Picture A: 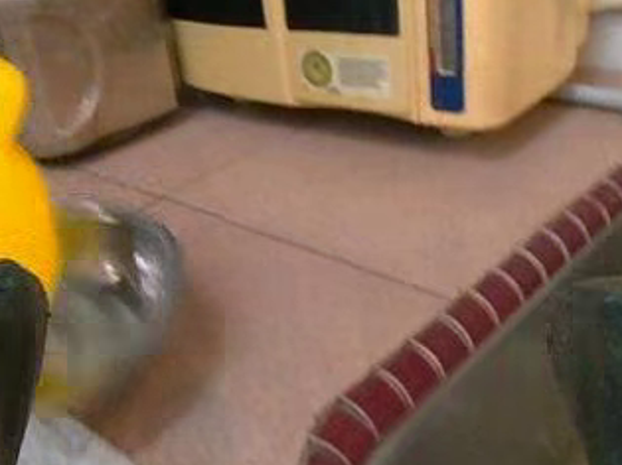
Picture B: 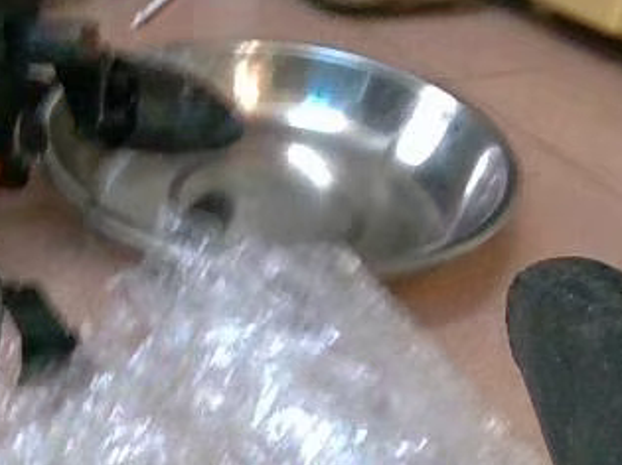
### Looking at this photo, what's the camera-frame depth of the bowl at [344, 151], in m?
0.327

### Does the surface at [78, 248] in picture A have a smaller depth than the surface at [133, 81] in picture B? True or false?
false

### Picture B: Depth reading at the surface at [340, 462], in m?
0.150

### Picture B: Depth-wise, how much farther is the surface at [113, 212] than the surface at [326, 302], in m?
0.074

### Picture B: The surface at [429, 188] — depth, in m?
0.300

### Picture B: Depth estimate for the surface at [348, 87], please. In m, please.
0.329

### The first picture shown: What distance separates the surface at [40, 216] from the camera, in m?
0.243

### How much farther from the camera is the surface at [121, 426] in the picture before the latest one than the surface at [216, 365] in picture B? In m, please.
0.094

